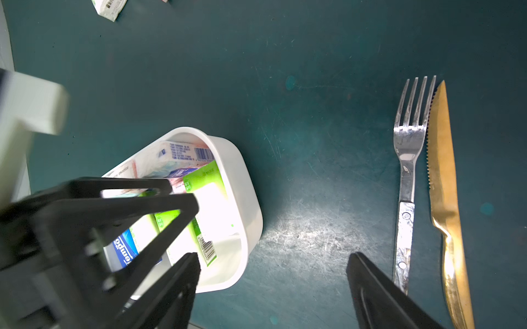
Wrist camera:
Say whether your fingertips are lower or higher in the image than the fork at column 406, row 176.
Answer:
lower
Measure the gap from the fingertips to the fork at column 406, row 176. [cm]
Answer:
16.1 centimetres
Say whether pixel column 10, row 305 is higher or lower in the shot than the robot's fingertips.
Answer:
lower
